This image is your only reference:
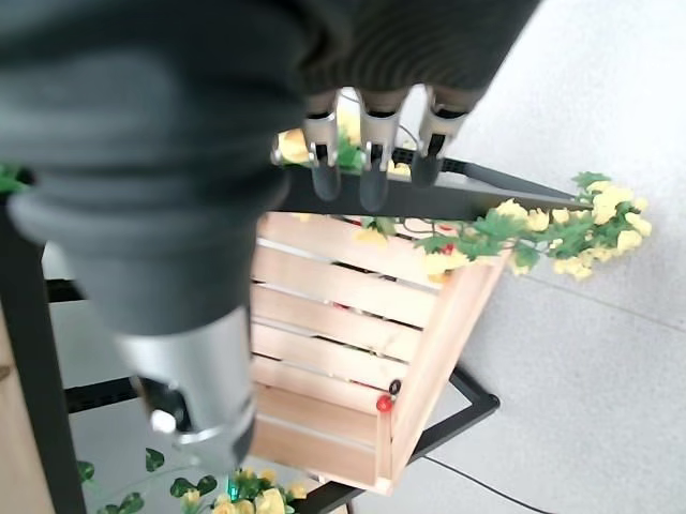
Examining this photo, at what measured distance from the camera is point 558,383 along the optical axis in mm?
684

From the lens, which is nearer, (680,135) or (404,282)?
(404,282)

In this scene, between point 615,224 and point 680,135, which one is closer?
point 615,224

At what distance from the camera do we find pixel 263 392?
530 mm

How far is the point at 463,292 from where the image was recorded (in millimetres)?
413

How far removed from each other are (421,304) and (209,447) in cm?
46.6

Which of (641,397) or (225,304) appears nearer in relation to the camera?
(225,304)

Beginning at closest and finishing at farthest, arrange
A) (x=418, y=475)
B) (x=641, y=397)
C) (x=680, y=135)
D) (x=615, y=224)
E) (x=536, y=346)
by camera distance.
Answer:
(x=615, y=224)
(x=680, y=135)
(x=641, y=397)
(x=536, y=346)
(x=418, y=475)

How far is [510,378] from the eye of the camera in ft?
2.460

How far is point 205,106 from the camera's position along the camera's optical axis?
46 mm

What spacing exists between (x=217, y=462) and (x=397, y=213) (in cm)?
20.9

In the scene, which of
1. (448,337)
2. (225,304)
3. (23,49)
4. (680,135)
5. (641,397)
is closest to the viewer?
(23,49)

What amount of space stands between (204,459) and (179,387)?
0.084 ft

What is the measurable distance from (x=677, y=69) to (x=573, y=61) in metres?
0.166

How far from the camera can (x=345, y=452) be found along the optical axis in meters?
0.479

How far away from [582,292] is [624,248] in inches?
9.14

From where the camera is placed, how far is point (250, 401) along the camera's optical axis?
0.084 m

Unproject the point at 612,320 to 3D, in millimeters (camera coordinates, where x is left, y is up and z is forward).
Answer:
(-523, -87, 622)

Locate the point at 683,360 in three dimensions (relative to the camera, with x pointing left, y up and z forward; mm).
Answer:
(-590, -144, 553)

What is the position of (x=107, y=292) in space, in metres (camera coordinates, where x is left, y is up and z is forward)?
(0.039, -0.003, 0.060)

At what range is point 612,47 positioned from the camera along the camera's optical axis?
1.991ft

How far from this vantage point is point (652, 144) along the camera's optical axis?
22.67 inches

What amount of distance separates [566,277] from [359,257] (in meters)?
0.461
